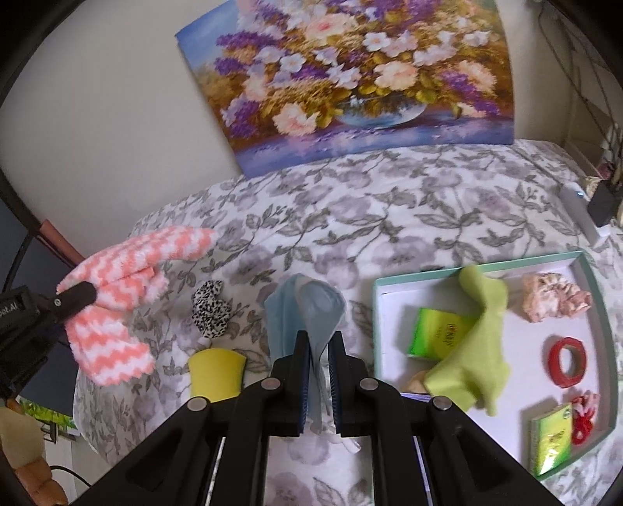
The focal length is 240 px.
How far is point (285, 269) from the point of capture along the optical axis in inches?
12.29

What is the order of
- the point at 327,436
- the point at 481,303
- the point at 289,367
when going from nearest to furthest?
the point at 289,367 → the point at 481,303 → the point at 327,436

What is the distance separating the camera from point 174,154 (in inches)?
18.88

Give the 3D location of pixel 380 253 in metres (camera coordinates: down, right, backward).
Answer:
(-0.024, 0.078, -0.279)

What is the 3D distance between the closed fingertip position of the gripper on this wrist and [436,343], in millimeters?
119

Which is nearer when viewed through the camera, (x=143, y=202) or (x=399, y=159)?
(x=399, y=159)

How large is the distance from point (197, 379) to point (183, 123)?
535mm

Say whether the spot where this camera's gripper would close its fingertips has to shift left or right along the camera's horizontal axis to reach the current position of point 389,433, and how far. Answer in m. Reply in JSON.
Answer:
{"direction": "right", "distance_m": 0.019}

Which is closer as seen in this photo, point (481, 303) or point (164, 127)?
point (481, 303)

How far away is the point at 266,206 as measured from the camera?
1.321ft

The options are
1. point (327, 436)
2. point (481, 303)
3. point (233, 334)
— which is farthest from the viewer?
point (233, 334)

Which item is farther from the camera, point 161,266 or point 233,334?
point 161,266

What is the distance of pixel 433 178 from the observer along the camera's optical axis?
1.025 feet

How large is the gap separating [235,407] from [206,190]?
58.8 centimetres

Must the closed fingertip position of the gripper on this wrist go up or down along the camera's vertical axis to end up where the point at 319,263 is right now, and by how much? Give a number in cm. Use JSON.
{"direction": "up", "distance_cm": 5.0}

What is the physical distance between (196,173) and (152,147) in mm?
160

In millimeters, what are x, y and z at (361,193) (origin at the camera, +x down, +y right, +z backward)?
(-123, 70, -345)

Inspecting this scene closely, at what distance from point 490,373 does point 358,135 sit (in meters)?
0.41

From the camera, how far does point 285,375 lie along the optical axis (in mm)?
86

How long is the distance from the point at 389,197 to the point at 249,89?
32.0 cm

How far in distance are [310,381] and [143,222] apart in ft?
2.52

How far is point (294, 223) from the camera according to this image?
1.096ft

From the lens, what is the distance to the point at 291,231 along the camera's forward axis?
331 mm

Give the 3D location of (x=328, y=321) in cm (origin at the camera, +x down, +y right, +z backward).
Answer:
(2.5, 0.7, -12.5)

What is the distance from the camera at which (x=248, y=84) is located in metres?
0.32

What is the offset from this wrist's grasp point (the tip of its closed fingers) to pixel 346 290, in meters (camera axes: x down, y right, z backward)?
(-0.018, 0.033, -0.140)

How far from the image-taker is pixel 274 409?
0.07 m
